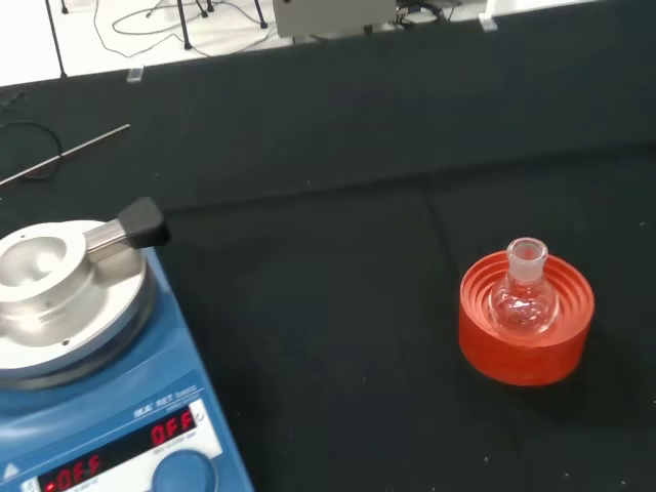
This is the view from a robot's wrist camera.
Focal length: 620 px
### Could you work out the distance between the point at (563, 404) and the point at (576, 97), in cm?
40.9 cm

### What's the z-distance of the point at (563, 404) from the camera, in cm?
45.4 cm

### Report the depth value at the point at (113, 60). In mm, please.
2395 mm

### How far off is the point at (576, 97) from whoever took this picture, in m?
0.724 m

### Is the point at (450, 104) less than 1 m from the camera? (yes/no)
yes

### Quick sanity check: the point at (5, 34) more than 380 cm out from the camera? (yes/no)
no

